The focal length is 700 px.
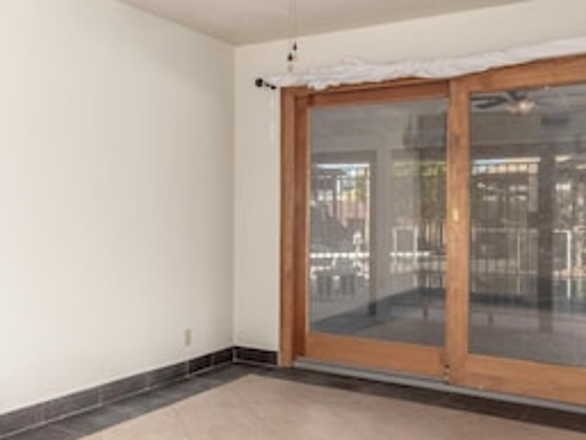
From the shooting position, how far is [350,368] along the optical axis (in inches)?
218

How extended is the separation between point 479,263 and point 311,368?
151cm

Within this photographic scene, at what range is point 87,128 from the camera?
13.8 ft

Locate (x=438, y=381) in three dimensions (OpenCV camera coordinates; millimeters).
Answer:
(965, 1121, 5185)

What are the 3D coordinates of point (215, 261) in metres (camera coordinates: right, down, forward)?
(-0.64, 0.32, 5.57)

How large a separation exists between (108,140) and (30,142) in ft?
2.22

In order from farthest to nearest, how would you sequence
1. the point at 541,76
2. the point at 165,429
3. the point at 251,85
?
the point at 251,85 → the point at 541,76 → the point at 165,429

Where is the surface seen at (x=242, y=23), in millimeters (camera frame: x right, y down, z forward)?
(-384, -1421, 5107)

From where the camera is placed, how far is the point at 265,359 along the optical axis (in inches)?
224

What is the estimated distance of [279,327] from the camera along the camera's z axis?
222 inches

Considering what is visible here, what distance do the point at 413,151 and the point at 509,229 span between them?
2.75 ft

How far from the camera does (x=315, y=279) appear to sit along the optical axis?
5.71 meters

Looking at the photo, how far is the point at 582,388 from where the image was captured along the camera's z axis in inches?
188

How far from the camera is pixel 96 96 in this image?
4297 millimetres

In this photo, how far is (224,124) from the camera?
5.67 metres

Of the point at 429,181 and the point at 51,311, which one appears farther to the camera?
the point at 429,181

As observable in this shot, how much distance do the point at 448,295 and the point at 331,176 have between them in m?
1.24

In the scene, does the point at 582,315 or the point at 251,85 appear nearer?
the point at 582,315

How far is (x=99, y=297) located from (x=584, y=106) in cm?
325

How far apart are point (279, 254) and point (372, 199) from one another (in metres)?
0.83

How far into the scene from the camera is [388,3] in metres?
4.73

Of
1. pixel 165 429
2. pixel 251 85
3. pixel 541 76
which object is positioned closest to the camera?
pixel 165 429

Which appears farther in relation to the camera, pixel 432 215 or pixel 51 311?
pixel 432 215
